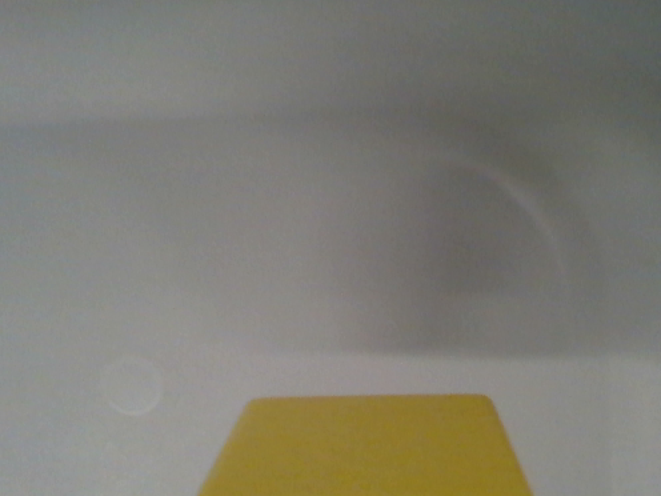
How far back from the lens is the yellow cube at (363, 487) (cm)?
The yellow cube at (363, 487) sits about 10.2 cm away.
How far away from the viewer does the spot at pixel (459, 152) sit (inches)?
About 7.6 in.
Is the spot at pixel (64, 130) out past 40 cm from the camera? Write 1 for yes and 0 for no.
0
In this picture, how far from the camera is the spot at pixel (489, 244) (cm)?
About 19.4 cm.
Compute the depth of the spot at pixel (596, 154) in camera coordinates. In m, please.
0.189 m, roughly.
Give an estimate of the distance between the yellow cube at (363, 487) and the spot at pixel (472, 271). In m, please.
That's roughly 0.102 m.
